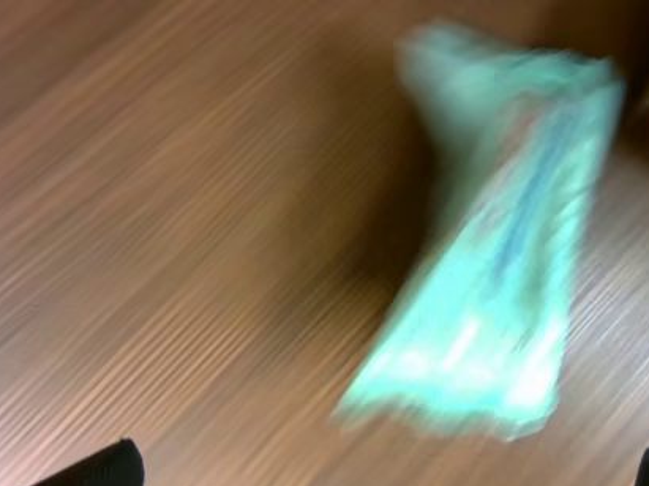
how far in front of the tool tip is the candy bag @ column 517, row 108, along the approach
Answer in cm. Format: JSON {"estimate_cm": 9.1}
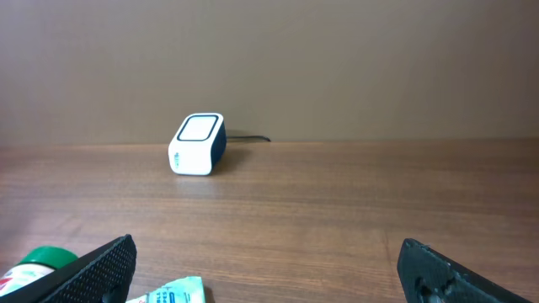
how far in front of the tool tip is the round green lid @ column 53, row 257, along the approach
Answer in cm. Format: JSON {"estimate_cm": 13.2}
